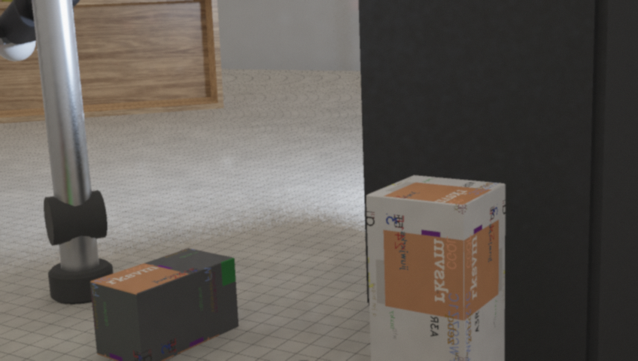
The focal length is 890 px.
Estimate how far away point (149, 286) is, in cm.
82.8
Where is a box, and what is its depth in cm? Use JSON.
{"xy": [164, 306], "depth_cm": 83.7}
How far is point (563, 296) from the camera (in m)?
0.694
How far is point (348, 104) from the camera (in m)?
2.623
